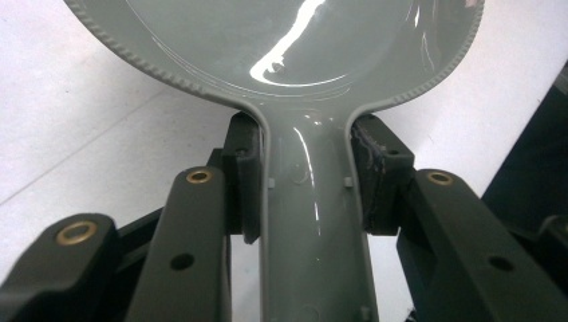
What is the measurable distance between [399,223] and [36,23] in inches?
9.65

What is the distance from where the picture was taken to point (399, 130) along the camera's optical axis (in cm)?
20.1

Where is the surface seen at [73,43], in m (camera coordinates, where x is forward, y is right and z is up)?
(0.187, -0.137, 0.076)

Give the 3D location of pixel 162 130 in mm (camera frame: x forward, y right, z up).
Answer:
(176, -74, 18)

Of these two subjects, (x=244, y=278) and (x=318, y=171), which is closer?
(x=318, y=171)

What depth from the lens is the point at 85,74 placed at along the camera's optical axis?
0.18 metres

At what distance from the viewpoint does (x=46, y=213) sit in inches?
5.96

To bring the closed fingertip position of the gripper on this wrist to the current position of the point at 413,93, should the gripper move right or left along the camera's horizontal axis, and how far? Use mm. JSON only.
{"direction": "right", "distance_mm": 39}

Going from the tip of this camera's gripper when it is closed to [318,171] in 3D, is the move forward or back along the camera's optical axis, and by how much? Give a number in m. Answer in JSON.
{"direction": "back", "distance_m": 0.017}

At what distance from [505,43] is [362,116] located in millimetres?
233

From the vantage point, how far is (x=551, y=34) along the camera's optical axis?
0.26m

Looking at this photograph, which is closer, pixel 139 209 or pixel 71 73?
pixel 139 209

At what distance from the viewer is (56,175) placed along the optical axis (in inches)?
6.26

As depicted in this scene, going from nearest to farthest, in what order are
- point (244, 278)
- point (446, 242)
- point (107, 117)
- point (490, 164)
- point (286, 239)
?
point (446, 242)
point (286, 239)
point (244, 278)
point (107, 117)
point (490, 164)

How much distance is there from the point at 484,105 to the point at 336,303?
0.21 m

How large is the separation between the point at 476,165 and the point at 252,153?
18.6 centimetres

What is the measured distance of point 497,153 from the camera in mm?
209

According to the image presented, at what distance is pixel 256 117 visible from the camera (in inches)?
3.87

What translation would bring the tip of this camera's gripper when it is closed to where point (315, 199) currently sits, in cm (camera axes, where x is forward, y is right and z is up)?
(-2.1, 0.0, -1.0)

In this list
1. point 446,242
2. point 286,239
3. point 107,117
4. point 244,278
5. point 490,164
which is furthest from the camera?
point 490,164

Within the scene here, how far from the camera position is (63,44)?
186 millimetres

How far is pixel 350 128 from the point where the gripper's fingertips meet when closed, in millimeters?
22

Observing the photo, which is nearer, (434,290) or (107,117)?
(434,290)

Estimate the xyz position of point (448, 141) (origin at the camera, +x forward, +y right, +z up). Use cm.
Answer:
(20.5, 11.6, 1.4)

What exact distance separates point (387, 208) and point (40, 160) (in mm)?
182

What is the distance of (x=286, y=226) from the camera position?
88mm

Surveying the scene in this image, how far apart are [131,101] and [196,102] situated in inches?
1.53
